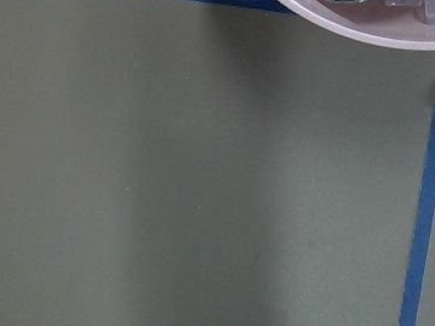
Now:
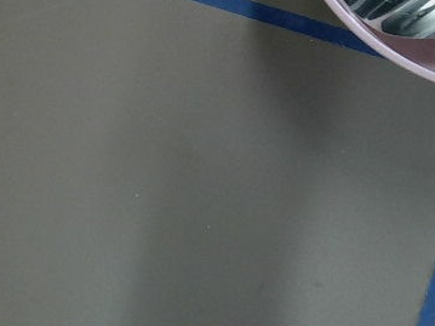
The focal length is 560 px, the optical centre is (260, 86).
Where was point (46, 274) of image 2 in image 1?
[56, 276]
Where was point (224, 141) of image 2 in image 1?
[200, 124]
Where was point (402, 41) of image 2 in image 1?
[349, 6]
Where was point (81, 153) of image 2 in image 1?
[67, 158]
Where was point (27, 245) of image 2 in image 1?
[33, 252]
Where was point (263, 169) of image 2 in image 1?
[242, 144]
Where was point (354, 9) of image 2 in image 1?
out of view
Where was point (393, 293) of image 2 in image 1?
[382, 240]
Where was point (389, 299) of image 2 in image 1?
[380, 246]
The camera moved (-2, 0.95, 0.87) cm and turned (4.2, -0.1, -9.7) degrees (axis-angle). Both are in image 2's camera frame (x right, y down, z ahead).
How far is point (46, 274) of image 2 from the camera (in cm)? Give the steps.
In image 1: (56, 276)
Lens distortion: small
Corrected for the turn = (56, 276) rotated by (-4.2, 0.1, 9.7) degrees = (19, 284)
Parallax in x = 19 - 46 = -27 px
Pixels from centre = 19 - 260 = -241 px
Depth = (focal length · move right - pixels from centre · move ahead) / parallax = (560 · (-2) - (-241) · 0.87) / (-27) = (-1120 - (-209.67)) / (-27) = -910.33 / (-27) = 33.7 cm
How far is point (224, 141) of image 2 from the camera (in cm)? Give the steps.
In image 1: (200, 124)
Lens distortion: small
Corrected for the turn = (200, 124) rotated by (-4.2, 0.1, 9.7) degrees = (192, 155)
Parallax in x = 192 - 224 = -32 px
Pixels from centre = 192 - 260 = -68 px
Depth = (focal length · move right - pixels from centre · move ahead) / parallax = (560 · (-2) - (-68) · 0.87) / (-32) = (-1120 - (-59.16)) / (-32) = -1060.84 / (-32) = 33.2 cm
